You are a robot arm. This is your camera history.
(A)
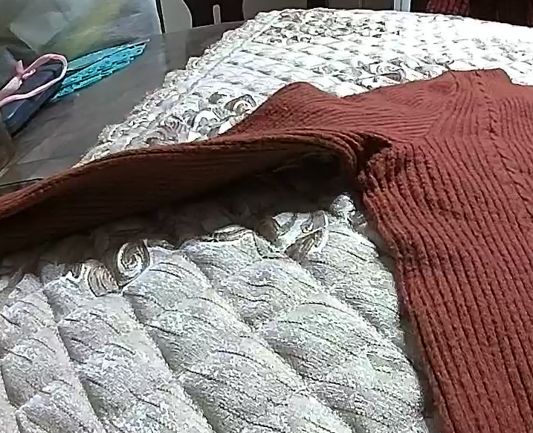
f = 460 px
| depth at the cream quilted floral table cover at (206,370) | 14.0 cm |
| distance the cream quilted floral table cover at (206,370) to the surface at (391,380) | 5.8 cm |
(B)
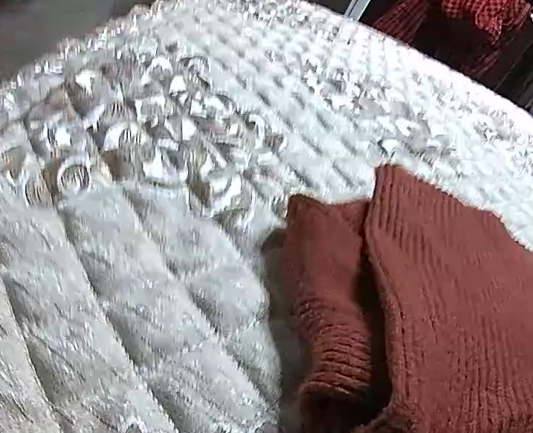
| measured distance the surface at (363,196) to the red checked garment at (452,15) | 91.9 cm |
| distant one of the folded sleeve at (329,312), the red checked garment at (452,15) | the red checked garment |
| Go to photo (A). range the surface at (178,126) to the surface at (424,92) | 16.4 cm |
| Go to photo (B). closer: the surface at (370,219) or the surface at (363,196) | the surface at (370,219) |
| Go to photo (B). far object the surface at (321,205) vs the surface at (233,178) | the surface at (233,178) |
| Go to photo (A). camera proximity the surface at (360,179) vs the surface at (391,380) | the surface at (391,380) |
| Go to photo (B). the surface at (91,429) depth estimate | 11.3 cm |
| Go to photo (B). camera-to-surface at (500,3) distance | 93.0 cm |
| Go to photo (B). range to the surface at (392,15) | 105.2 cm |
